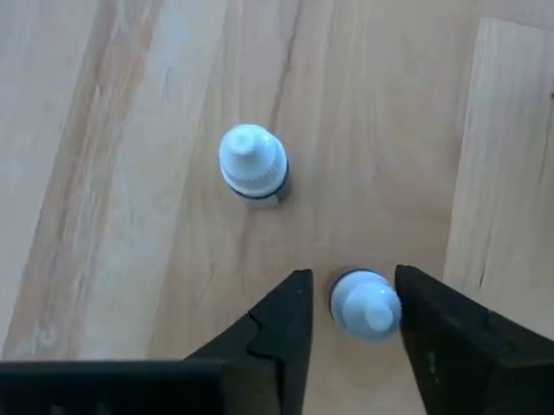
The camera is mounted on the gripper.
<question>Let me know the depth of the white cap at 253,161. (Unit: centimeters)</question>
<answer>9.1 cm</answer>
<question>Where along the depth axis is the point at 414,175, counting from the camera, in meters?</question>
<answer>0.132 m</answer>
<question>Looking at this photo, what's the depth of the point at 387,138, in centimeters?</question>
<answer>13.4 cm</answer>
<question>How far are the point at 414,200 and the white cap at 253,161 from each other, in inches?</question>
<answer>2.7 in</answer>
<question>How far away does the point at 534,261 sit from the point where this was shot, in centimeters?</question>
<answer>12.5 cm</answer>
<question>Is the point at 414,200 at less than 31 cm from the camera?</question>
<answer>yes</answer>
